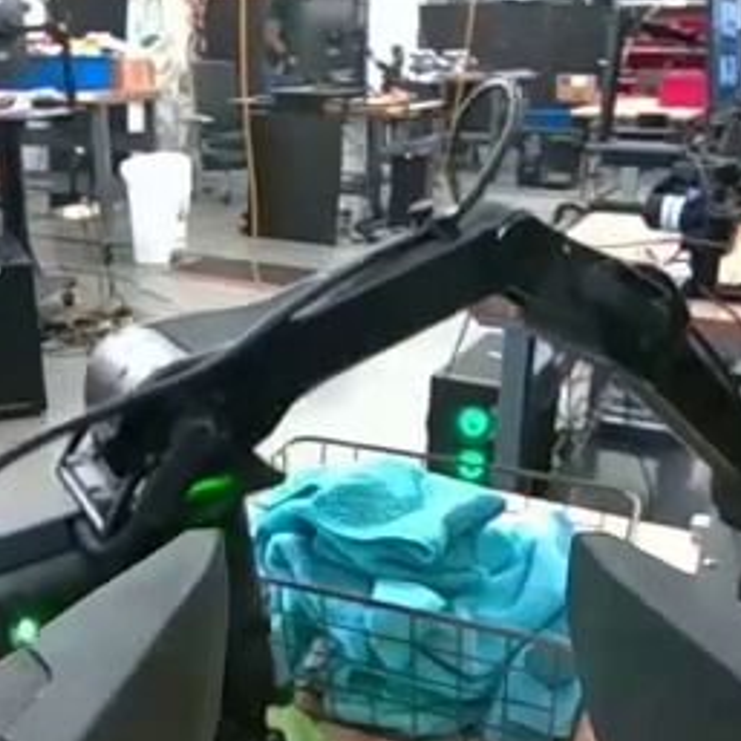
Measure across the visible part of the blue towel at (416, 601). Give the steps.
True span: about 18.4 cm
Edges: (416, 465), (416, 739)
Span in pixels = 739 - 465 = 274 px
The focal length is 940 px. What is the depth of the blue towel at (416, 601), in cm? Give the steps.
Distance = focal length * true span / span in pixels = 940 * 18.4 / 274 = 63.1 cm
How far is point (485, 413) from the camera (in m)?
2.320
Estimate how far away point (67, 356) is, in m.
4.162
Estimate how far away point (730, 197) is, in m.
1.731
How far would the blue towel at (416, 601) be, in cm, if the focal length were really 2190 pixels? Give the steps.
Distance = focal length * true span / span in pixels = 2190 * 18.4 / 274 = 147.1 cm
